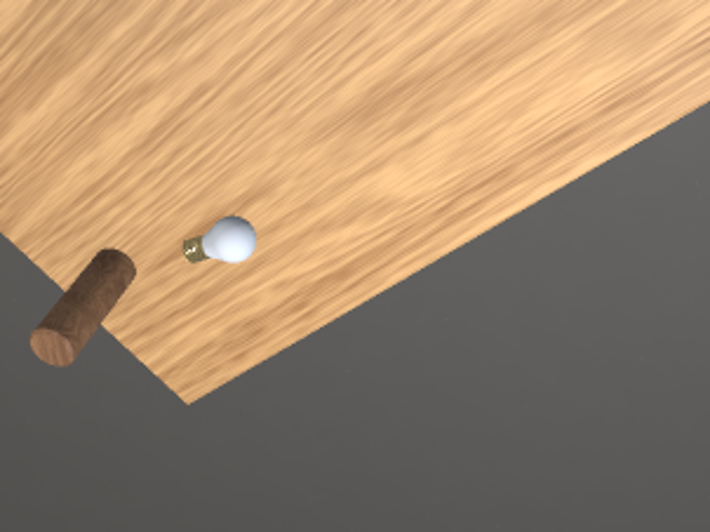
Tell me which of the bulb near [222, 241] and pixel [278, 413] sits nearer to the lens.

The bulb near [222, 241], I think.

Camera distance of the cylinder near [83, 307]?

About 0.462 m.

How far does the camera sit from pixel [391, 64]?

0.406 m from the camera.

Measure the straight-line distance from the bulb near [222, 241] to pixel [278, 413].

Estimated: 1.257 m.

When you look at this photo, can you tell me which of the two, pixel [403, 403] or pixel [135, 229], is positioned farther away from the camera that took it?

pixel [403, 403]

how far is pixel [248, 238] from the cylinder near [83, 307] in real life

Around 0.085 m, point to point.

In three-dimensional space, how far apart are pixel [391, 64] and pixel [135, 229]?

About 0.163 m, straight-line.

